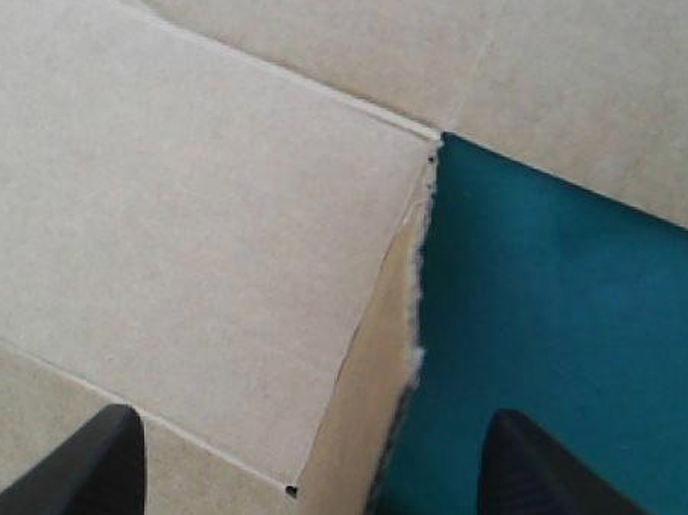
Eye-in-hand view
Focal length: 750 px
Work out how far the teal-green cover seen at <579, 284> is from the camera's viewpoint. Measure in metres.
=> Maybe 0.166 metres.
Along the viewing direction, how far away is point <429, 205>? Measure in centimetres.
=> Roughly 16.8 centimetres.
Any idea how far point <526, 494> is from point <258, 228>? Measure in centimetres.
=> I get 10.4 centimetres.
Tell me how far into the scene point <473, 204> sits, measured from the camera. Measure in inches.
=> Somewhere near 6.6 inches.
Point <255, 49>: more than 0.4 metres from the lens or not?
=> Nope
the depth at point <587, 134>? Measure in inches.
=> About 6.0 inches.
